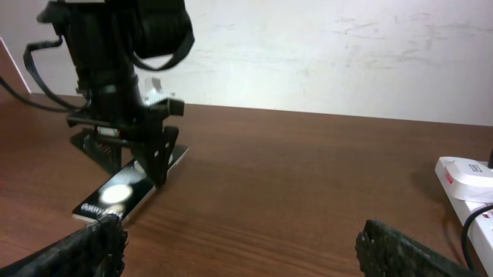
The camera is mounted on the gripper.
Is the target, the short white power strip at pixel column 464, row 207, left or right of where the fingers are?
right

Find the distance between the short white power strip at pixel column 464, row 207 and the camera. Use cm.
about 29.3 centimeters

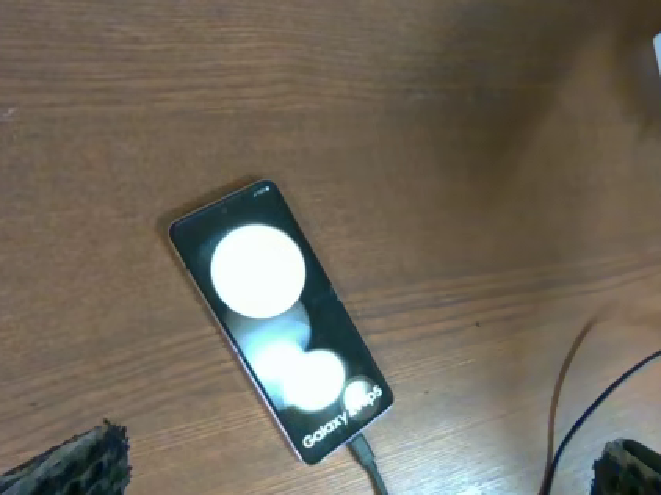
Is the target, the phone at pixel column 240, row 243, left or right of where the fingers are?
left

Find the distance between the phone and the camera. Use cm.
about 30.1 centimeters

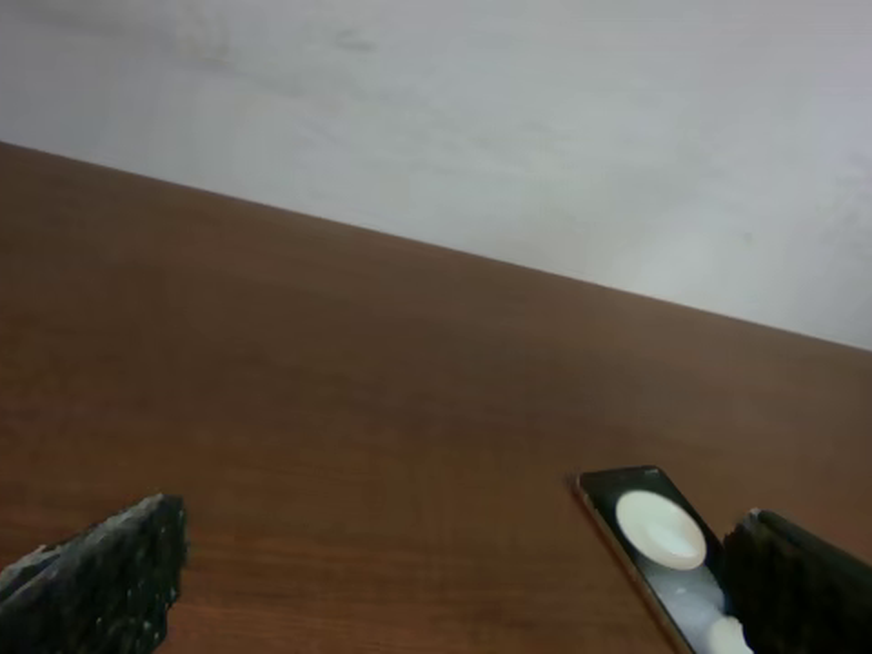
Is the target, the small black rectangular phone at pixel column 682, row 593, left or right of where the fingers are?
right

Find the distance between the small black rectangular phone at pixel column 682, row 593 and the camera. Use cm.
about 31.7 centimeters

